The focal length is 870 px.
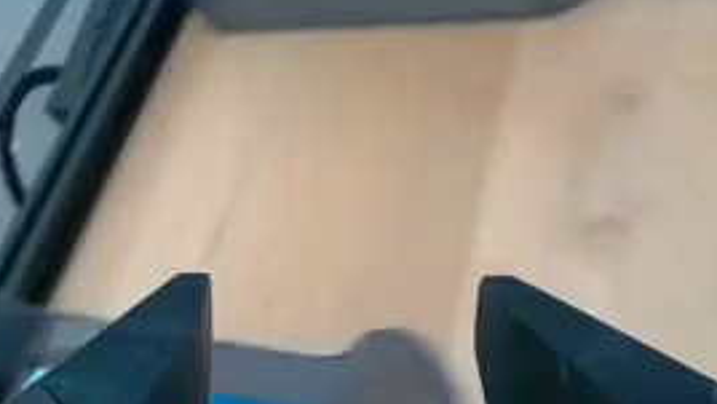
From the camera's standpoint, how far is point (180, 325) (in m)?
0.089

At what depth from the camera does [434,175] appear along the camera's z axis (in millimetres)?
315

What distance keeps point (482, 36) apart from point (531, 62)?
2.5 centimetres

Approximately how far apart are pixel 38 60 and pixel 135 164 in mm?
1570

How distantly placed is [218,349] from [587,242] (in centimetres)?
12.3

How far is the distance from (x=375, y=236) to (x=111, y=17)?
0.569 feet

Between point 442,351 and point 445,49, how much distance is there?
0.419 ft

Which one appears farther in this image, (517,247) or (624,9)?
(624,9)

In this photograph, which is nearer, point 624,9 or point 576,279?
point 576,279

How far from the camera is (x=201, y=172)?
1.136ft

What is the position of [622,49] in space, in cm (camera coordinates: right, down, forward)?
(9.3, -5.5, 32.1)

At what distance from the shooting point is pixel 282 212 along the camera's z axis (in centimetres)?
32.5

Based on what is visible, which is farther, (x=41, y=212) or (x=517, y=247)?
(x=41, y=212)

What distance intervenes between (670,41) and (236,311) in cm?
18.0

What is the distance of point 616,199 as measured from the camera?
0.289 metres

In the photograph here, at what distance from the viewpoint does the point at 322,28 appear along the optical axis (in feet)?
1.217

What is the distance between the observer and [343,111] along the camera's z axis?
0.343m

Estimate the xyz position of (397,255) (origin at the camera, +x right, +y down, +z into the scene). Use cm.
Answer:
(1.2, 1.8, 30.0)

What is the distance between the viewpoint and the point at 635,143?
298 mm

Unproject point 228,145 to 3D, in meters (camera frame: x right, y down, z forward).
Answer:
(-0.054, -0.023, 0.351)

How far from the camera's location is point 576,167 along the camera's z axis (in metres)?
0.299
